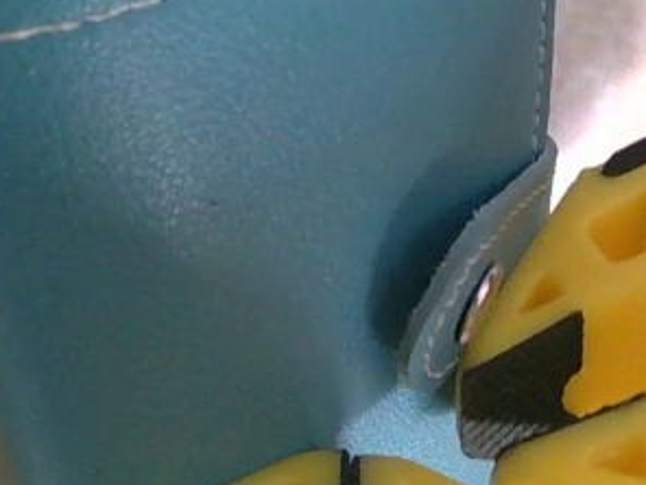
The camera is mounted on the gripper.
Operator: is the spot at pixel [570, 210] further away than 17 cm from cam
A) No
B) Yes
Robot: A
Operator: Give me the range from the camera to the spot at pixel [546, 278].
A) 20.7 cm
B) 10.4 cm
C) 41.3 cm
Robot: B
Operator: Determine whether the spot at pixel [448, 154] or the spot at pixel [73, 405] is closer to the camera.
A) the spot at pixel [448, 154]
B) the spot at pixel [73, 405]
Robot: B
